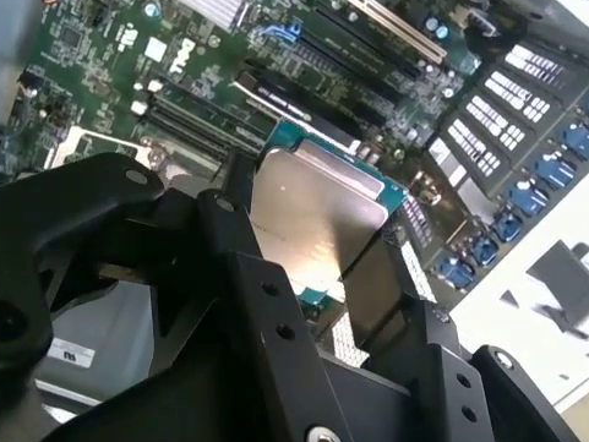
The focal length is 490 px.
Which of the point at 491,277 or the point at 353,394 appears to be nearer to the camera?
the point at 353,394

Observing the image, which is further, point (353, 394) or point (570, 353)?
point (570, 353)

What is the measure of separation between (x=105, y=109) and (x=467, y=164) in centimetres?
26.4

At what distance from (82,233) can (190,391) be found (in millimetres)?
37

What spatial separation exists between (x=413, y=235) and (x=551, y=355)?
32.8cm

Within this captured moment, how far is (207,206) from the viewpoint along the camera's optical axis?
0.111 m

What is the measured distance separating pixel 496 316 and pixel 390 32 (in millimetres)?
327

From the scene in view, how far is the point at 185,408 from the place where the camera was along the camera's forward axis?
68 mm

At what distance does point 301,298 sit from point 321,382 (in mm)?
88

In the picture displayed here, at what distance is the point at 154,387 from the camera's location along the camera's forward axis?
0.226ft

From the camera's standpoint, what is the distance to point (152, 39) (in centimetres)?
34.0

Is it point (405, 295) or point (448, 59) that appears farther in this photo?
point (448, 59)

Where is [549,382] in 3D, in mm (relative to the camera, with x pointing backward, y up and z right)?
(-571, -193, 305)

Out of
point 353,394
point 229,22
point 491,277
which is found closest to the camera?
point 353,394

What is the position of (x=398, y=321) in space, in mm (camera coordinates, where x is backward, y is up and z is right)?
(-119, -25, 26)

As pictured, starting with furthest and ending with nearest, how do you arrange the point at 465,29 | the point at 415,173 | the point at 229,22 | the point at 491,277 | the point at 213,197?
the point at 415,173, the point at 229,22, the point at 465,29, the point at 491,277, the point at 213,197

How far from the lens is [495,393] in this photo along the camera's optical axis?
0.106m

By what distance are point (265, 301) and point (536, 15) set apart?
0.249 meters

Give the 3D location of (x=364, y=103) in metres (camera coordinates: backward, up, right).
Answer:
(-0.366, 0.088, 0.052)

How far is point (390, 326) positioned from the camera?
0.122m

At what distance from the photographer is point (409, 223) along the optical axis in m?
0.354

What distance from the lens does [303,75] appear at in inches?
13.95

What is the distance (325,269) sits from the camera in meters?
0.152
